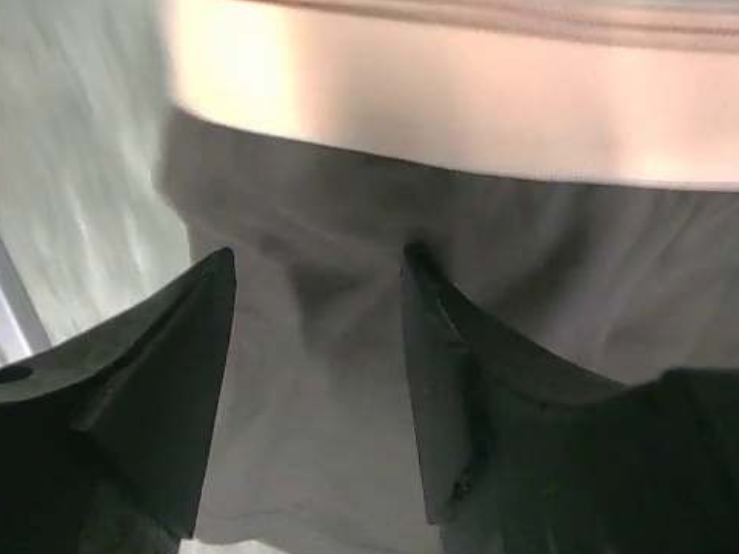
Measured sideways from the fingers, the position of the waistband is 1.2 inches to the right.
The waistband has a depth from the camera of 5.4 inches.
